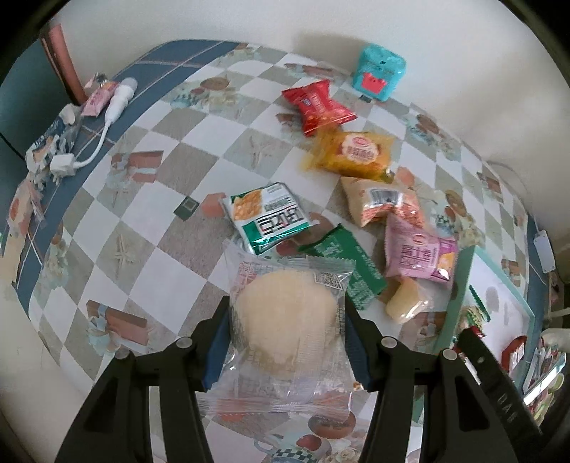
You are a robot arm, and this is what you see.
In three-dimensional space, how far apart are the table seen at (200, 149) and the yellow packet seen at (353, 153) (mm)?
The distance is about 180mm.

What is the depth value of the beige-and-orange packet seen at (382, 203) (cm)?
About 19.4cm.

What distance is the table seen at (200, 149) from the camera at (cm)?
It's roughly 23.7cm from the lens.

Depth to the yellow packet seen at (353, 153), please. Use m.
0.208m from the camera.

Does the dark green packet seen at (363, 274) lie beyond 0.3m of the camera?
no

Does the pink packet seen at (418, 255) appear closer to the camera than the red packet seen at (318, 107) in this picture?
yes

